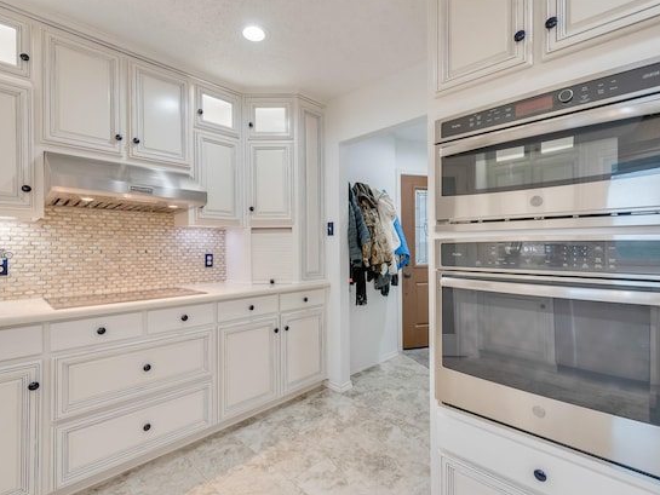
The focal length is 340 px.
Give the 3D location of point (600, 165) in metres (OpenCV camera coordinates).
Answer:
(0.83, -0.25, 1.07)

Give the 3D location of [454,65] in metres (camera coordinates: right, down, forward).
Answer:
(0.52, -0.76, 1.43)

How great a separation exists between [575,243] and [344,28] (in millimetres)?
1726

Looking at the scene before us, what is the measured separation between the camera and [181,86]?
2.36m

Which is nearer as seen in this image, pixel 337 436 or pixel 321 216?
pixel 337 436

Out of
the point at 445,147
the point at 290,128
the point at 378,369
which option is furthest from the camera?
the point at 378,369

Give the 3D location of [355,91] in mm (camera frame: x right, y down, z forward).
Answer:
(206, -1291, 2807)

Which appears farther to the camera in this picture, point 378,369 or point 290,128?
point 378,369

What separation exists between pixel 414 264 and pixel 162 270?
8.88 feet

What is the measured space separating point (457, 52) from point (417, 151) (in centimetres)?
275

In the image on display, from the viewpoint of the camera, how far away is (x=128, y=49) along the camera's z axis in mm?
2093

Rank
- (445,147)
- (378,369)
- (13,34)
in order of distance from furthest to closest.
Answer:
(378,369)
(13,34)
(445,147)

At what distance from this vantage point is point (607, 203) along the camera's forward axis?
3.42 feet

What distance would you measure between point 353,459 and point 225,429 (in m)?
0.91

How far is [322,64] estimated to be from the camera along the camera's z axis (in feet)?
7.90

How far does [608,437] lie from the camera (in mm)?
1036

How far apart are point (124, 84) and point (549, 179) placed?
7.78ft

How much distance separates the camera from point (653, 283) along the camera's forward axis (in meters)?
0.98

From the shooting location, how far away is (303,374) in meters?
2.75

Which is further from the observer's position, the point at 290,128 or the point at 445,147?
the point at 290,128

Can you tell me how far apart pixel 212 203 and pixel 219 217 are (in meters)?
0.11

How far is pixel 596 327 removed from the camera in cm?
108

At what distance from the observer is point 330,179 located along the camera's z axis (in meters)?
3.01
